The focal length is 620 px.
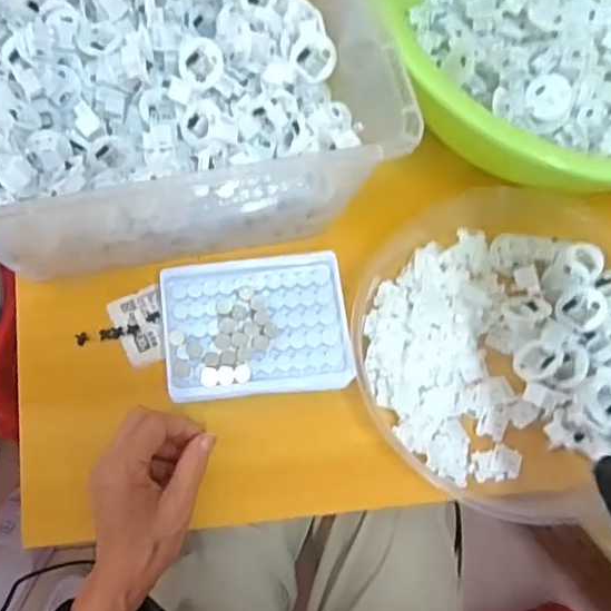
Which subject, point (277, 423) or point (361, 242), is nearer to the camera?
point (277, 423)

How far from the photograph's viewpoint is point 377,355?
46.7 cm

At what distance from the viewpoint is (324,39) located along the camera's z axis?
474 millimetres

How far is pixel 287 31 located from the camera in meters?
0.49

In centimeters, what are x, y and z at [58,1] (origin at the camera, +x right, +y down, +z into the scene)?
(-19.3, -23.0, 47.3)

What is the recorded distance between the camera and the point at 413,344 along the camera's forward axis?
472 millimetres

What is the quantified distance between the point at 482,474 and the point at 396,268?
0.17 metres

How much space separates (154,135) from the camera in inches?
17.76

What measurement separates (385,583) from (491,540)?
0.53m

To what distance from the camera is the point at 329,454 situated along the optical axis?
457 millimetres

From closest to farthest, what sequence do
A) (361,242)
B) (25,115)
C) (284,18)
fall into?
(25,115), (284,18), (361,242)

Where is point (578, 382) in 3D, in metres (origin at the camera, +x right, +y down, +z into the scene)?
(0.186, 0.058, 0.473)

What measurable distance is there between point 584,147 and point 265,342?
0.987 ft

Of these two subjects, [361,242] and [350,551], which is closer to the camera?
[350,551]

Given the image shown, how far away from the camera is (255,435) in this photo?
1.511 ft

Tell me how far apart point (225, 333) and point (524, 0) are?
0.38 m

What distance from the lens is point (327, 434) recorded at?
460mm

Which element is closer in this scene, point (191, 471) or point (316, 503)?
point (191, 471)

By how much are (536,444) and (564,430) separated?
0.02m

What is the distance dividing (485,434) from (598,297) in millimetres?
132

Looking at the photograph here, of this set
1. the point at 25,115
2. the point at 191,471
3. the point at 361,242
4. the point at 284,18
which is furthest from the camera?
the point at 361,242

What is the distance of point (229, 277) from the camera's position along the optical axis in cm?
46.0

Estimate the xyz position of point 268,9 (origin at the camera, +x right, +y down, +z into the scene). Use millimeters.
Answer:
(-33, -220, 491)
